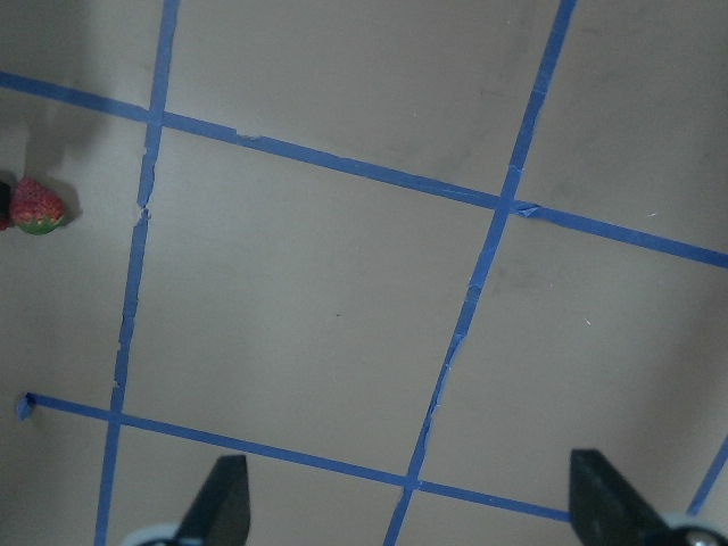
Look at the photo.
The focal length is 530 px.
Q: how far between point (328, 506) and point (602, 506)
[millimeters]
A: ~355 mm
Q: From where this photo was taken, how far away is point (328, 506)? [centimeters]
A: ~44.0 cm
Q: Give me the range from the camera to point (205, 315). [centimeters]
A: ~39.1 cm
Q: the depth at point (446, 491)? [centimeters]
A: ~43.3 cm
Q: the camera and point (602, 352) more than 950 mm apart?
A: no
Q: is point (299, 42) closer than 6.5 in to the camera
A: no
